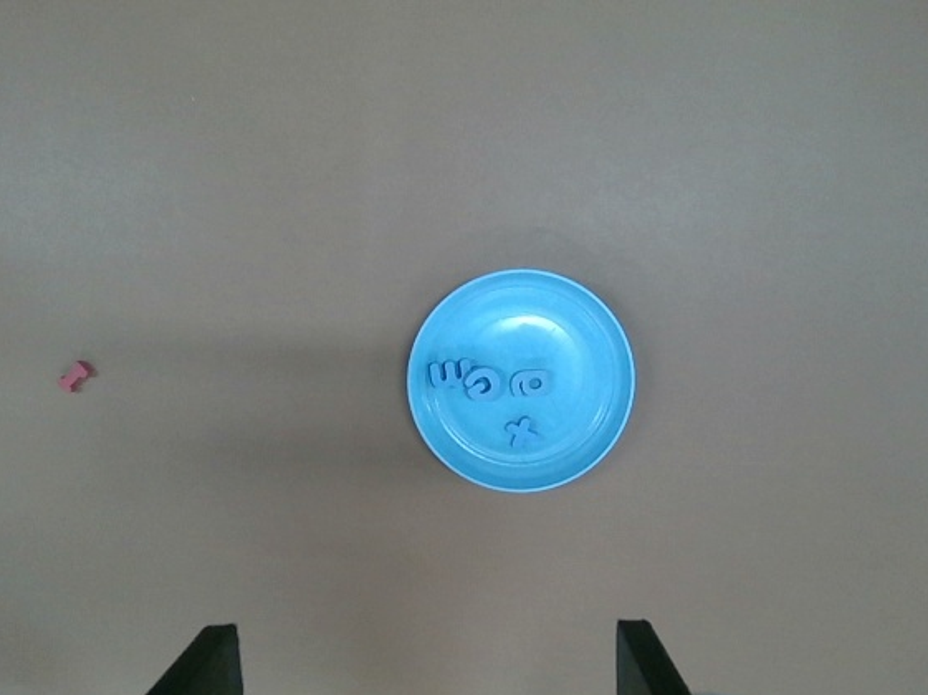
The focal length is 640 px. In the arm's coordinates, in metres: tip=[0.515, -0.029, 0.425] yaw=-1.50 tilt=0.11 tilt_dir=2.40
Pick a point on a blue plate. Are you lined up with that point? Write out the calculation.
Blue plate: at (520, 364)
Going straight down, the gripper lands at: (491, 375)
Offset right in the picture ≈ 0.026 m
Offset up in the picture ≈ 0.009 m
Picture right, in the arm's axes = (cos(yaw), sin(yaw)) = (cos(-1.50), sin(-1.50)) = (0.071, -0.997)
Picture up, in the arm's axes = (-sin(yaw), cos(yaw)) = (0.997, 0.071)
Move = offset right × picture right + offset up × picture up = 0.026 × (0.071, -0.997) + 0.009 × (0.997, 0.071) = (0.011, -0.025) m
Target = tip + move = (0.515, -0.029) + (0.011, -0.025) = (0.526, -0.054) m
Distance to move = √(0.011² + (-0.025)²) = 0.027 m
Lined up (within 0.02 m)? 0.027 ≥ 0.02, so no
